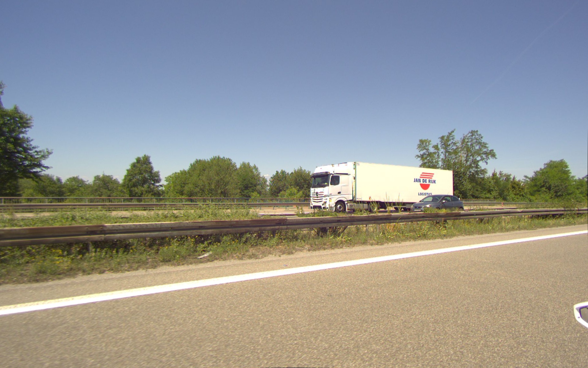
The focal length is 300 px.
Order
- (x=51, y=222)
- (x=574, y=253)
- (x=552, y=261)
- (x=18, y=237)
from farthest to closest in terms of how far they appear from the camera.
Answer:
1. (x=574, y=253)
2. (x=552, y=261)
3. (x=51, y=222)
4. (x=18, y=237)

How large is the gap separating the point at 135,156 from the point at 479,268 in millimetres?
84552

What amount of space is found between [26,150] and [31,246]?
21.9 m

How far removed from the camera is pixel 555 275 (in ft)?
17.7

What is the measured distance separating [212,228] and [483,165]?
61616 mm

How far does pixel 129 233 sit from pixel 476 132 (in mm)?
60193

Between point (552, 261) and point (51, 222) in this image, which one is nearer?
point (51, 222)

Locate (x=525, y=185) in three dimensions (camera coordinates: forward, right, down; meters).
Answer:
(72.20, 55.01, -0.20)

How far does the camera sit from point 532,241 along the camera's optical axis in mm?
9001

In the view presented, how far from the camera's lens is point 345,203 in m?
24.2

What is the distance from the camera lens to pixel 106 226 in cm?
565

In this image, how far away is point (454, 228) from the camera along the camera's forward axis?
10967mm

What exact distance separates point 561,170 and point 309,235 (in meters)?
93.7

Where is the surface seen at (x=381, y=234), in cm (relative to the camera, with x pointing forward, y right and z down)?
(910, 256, 141)

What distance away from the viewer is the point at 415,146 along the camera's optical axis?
5921 centimetres

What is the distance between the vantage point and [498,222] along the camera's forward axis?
12561mm

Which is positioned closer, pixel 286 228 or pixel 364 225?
pixel 286 228

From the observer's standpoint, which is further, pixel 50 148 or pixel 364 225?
pixel 50 148

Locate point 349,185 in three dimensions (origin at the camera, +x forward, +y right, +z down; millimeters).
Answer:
(24449, 4346, -62)

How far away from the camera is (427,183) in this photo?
2954 centimetres

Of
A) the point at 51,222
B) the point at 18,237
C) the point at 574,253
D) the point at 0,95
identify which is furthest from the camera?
the point at 0,95

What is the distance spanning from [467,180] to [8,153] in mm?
58916

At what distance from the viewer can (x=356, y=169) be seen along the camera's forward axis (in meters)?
24.9
